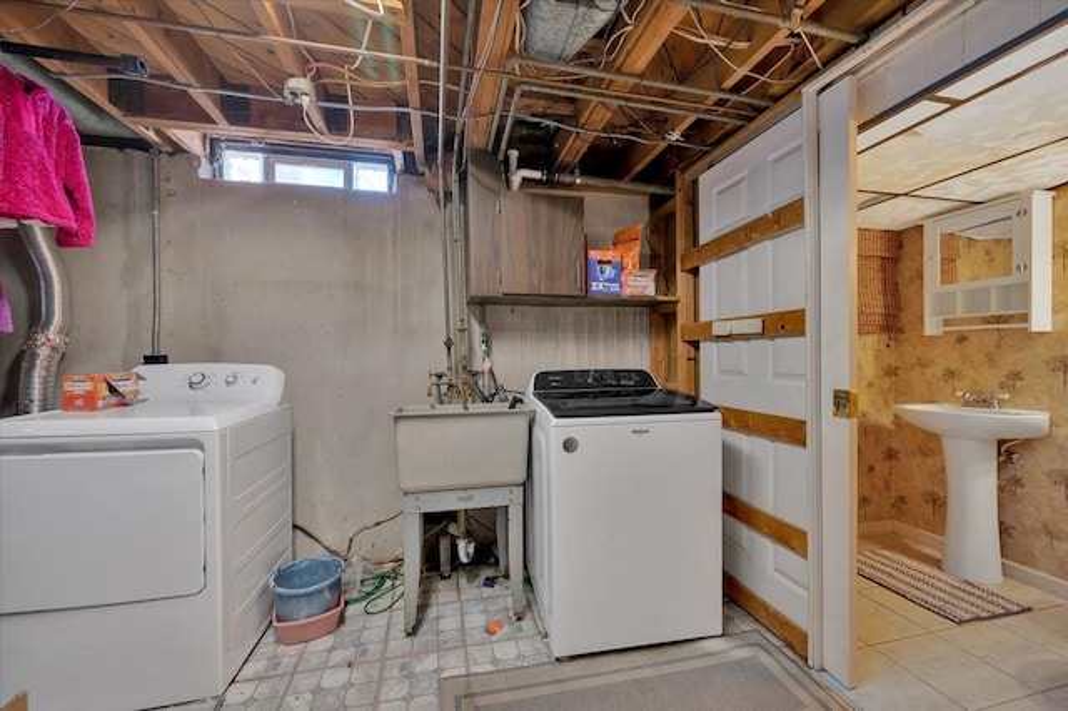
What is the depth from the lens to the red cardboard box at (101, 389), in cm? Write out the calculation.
Edges: (62, 393), (140, 390)
Real size across the line of sight ≈ 29.8 cm
Size in pixels = sqrt((140 - 62)^2 + (393 - 390)^2) = 78 px
Focal length ≈ 430 px
Depth = focal length * real size / size in pixels = 430 * 29.8 / 78 = 164.3 cm
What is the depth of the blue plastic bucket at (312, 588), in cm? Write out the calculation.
Edges: (271, 586), (342, 586)
Real size across the line of sight ≈ 31.7 cm
Size in pixels = 342 - 271 = 71 px
Depth = focal length * real size / size in pixels = 430 * 31.7 / 71 = 192.0 cm
